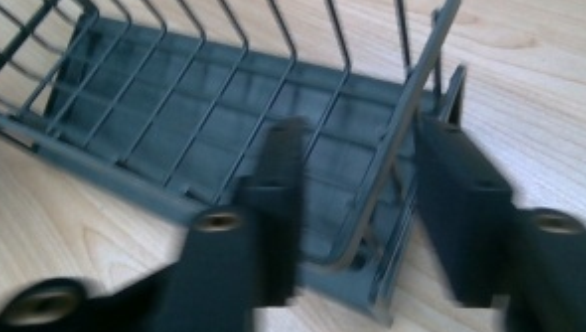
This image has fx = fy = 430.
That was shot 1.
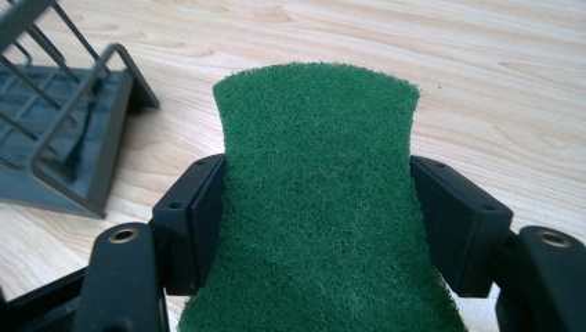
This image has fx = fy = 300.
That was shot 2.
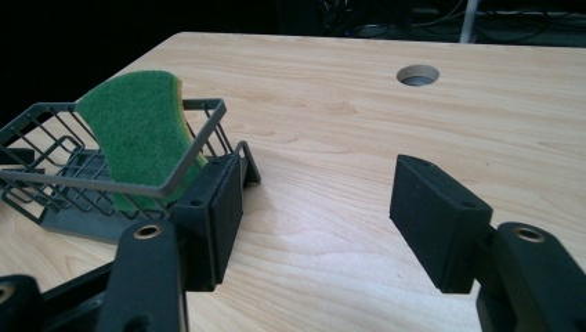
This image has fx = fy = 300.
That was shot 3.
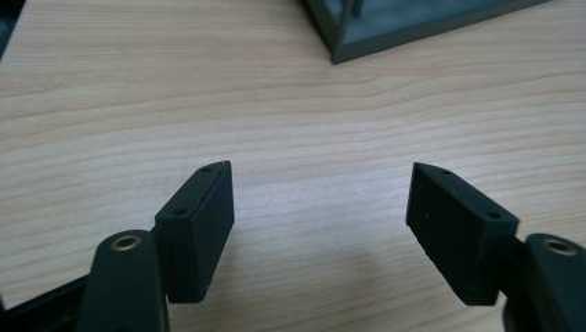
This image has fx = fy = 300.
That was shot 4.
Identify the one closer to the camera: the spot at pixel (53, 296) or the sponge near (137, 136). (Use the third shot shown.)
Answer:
The spot at pixel (53, 296).
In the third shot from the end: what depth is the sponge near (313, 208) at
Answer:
3.3 inches.
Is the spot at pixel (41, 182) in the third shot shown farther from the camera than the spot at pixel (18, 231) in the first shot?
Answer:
Nope.
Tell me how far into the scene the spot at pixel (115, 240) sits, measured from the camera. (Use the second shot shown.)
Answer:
2.5 inches.
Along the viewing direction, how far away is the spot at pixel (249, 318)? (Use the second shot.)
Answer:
3.0 inches.
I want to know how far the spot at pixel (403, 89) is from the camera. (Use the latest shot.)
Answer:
6.7 inches.
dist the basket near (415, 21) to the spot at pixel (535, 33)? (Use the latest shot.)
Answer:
4.1 inches.
